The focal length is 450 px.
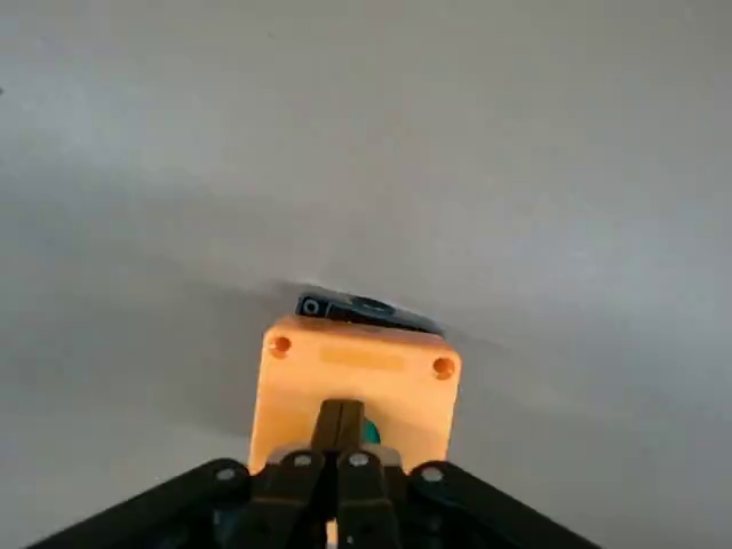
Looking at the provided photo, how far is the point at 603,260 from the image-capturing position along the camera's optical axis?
0.759 ft

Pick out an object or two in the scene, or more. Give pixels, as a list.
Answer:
- green button (370,431)

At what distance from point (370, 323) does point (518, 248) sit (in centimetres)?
9.0

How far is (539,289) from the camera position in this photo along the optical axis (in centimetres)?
23.2

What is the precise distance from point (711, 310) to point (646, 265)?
0.044 metres

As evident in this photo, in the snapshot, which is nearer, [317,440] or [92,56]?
[317,440]

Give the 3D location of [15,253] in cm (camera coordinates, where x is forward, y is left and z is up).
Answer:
(22.3, 17.8, 1.4)

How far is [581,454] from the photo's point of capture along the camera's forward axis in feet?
0.789

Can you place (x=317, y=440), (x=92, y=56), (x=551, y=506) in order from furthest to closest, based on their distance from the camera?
(x=551, y=506) > (x=92, y=56) > (x=317, y=440)

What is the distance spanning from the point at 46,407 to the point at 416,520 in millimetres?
221

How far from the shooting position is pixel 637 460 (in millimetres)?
242

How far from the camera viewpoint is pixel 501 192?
0.744 feet

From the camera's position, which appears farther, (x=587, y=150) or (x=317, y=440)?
(x=587, y=150)

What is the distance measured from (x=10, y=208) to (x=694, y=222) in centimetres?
35.1

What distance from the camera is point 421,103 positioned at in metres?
0.222

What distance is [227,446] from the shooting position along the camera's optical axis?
234mm

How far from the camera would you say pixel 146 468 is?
0.234 meters

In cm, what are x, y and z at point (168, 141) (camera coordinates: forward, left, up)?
(22.0, 9.9, 7.0)
